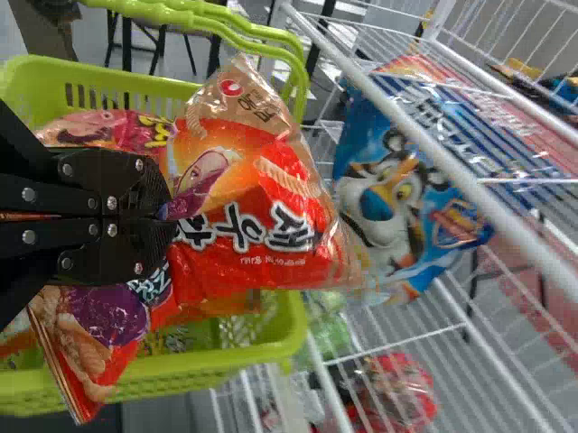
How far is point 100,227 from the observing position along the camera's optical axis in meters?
0.126

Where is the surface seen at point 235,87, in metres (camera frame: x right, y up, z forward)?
(-0.038, 0.083, 0.232)

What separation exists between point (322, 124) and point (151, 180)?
2.117 meters

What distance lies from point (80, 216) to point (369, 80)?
0.258 meters

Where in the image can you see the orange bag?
(263, 203)

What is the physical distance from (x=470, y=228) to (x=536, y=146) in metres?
0.121

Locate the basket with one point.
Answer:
(293, 335)

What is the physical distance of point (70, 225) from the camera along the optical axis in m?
0.112

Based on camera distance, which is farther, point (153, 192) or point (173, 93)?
point (173, 93)

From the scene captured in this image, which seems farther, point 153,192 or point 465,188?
point 465,188

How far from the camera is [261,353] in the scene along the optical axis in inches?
11.04

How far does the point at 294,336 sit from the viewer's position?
0.295 metres

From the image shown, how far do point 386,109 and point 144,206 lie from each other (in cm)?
20.5

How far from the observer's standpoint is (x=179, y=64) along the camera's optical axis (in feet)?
7.667

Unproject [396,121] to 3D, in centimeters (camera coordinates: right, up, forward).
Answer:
(8.0, 7.2, 27.5)

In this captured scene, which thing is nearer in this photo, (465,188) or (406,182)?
(465,188)

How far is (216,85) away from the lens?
23.5 centimetres

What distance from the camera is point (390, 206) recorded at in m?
0.444

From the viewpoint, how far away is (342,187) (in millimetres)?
501
